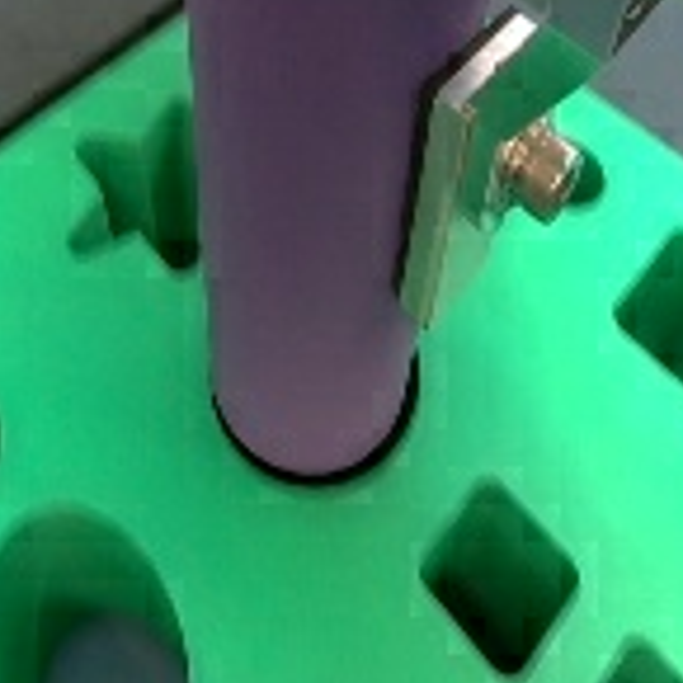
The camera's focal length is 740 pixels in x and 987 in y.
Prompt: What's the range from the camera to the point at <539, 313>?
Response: I'd estimate 0.200 m.

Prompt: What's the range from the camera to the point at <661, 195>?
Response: I'd estimate 0.222 m.

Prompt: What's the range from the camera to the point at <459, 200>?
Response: I'd estimate 0.121 m.

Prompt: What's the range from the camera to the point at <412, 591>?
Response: I'd estimate 0.163 m.

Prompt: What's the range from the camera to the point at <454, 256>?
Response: I'd estimate 0.132 m.

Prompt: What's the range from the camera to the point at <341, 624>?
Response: I'd estimate 0.159 m.

